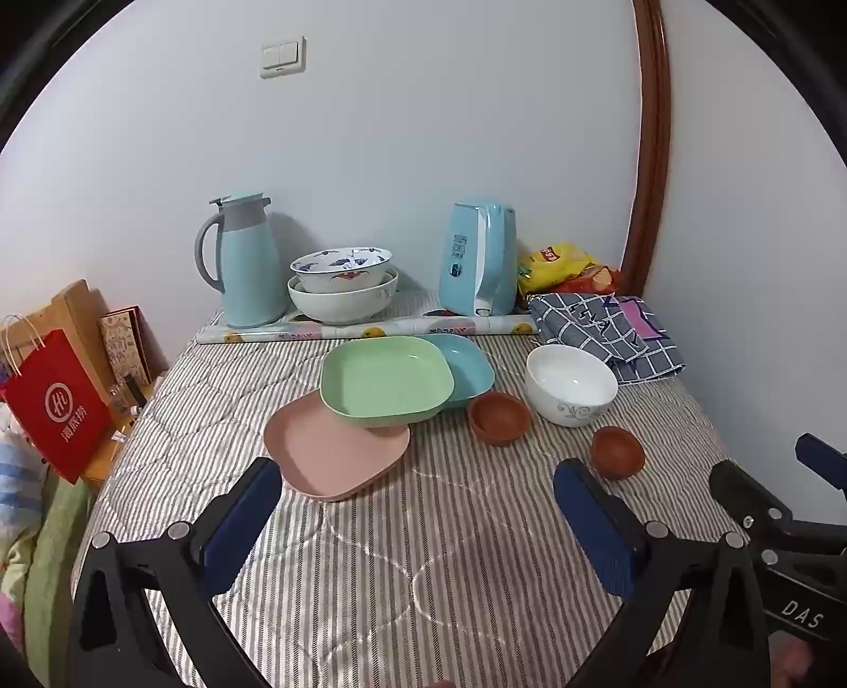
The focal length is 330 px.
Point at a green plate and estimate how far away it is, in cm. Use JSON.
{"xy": [384, 380], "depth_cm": 38.9}
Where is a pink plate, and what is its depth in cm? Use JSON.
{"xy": [324, 457], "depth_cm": 33.3}
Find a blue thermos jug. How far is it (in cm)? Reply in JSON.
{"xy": [251, 285], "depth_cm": 50.6}
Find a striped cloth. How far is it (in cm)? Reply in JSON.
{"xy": [454, 569], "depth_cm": 24.0}
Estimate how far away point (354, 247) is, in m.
0.615
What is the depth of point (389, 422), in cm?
31.3
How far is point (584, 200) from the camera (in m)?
0.598
